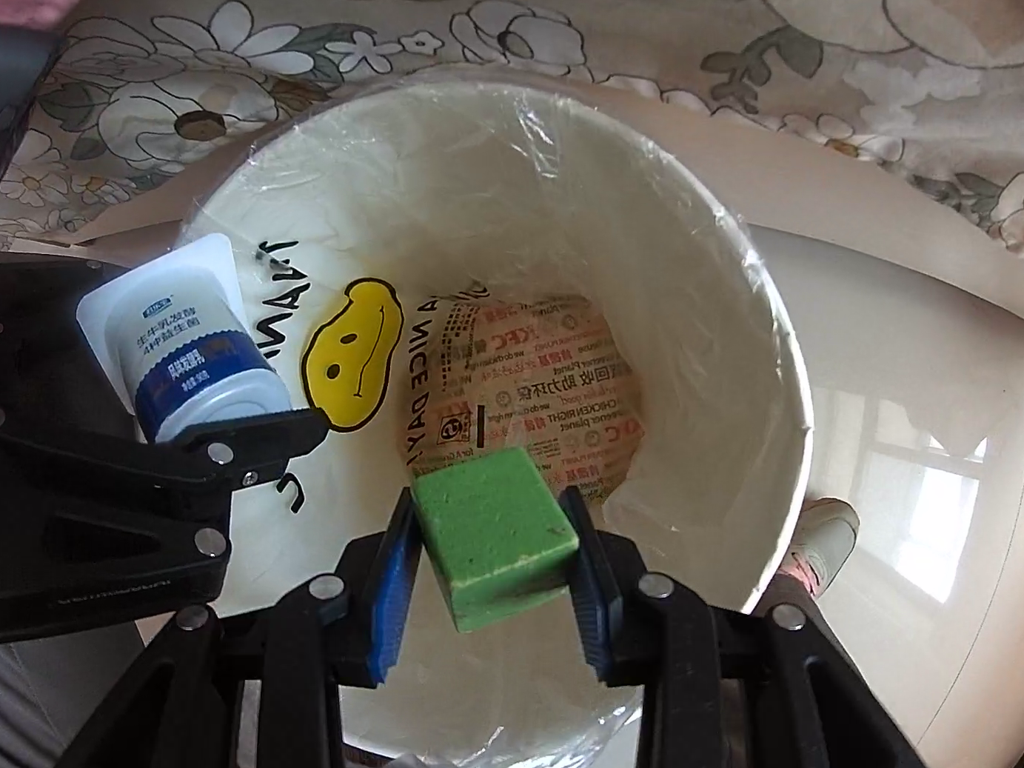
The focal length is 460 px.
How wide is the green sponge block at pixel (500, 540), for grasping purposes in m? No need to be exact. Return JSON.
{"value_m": 0.03}
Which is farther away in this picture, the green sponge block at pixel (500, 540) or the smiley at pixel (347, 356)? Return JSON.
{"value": "smiley"}
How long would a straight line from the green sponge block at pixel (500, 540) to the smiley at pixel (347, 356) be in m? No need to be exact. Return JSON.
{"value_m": 0.23}
